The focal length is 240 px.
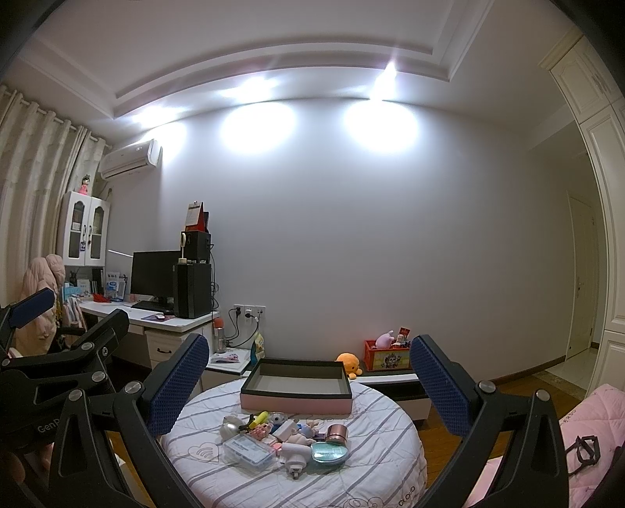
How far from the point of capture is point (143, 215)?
1.838m

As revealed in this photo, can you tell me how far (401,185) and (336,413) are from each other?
1651 mm

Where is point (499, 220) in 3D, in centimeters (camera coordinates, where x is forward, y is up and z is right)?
(159.8, 41.8, 169.5)

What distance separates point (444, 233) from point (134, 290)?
253.9 centimetres

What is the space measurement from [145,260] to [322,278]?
1422 millimetres

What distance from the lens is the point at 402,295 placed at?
64.98 inches

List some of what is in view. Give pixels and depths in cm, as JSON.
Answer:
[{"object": "box", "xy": [295, 404], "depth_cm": 51.9}, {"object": "small jar", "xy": [336, 432], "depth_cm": 39.3}]

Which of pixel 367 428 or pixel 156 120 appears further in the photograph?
pixel 156 120

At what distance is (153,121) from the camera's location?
5.819ft

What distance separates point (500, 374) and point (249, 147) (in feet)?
9.971

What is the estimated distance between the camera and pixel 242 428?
0.389 meters

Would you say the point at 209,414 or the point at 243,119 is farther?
the point at 243,119

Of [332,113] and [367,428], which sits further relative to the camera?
[332,113]

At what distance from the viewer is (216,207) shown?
5.795ft

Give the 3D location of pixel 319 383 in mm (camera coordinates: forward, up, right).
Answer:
(690, -360, 36)

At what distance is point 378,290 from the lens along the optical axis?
5.458ft

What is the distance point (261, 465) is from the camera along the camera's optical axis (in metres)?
0.319

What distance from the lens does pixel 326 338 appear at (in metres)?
1.678
